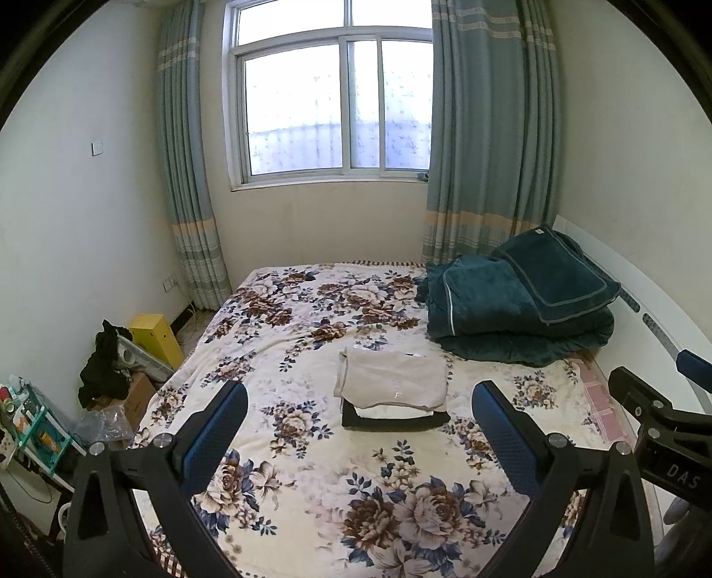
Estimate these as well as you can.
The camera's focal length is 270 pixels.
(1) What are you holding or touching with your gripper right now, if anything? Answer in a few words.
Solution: Nothing, the gripper is empty.
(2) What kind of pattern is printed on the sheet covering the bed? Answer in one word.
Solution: Floral
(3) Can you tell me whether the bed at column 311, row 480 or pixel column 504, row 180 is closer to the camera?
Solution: the bed at column 311, row 480
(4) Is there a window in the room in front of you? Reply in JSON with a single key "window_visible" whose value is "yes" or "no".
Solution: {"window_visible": "yes"}
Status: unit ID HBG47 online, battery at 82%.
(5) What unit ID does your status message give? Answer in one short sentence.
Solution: The unit ID is HBG47.
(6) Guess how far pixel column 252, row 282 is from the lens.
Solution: 1396 mm
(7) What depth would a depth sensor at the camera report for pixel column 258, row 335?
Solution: 1030 mm
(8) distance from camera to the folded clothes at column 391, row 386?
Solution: 653 mm
